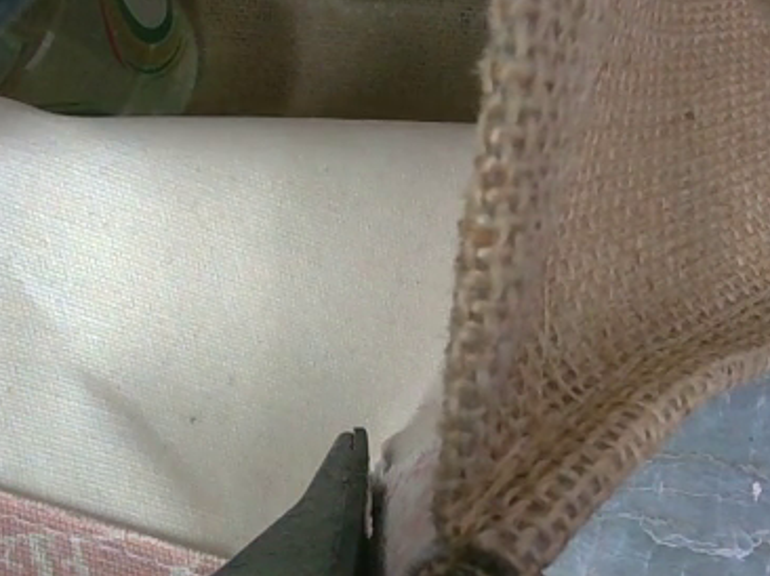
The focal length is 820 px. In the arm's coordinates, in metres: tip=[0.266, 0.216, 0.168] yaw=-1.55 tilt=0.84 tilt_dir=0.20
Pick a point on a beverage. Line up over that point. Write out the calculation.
Beverage: at (104, 45)
Going straight down, the gripper lands at: (468, 384)
Gap right in the picture: about -0.098 m
Gap up in the picture: about 0.104 m
Picture right, in the arm's axes = (cos(yaw), sin(yaw)) = (cos(-1.55), sin(-1.55)) = (0.021, -1.000)
Picture up, in the arm's axes = (-sin(yaw), cos(yaw)) = (1.000, 0.021)
Move = gap right * picture right + gap up * picture up = -0.098 * (0.021, -1.000) + 0.104 * (1.000, 0.021) = (0.102, 0.100) m
Target = tip + move = (0.266, 0.216) + (0.102, 0.100) = (0.368, 0.316) m
Length of the move = sqrt(0.102^2 + 0.100^2) = 0.143 m
Lined up already (within 0.02 m)? 0.143 >= 0.02, so no
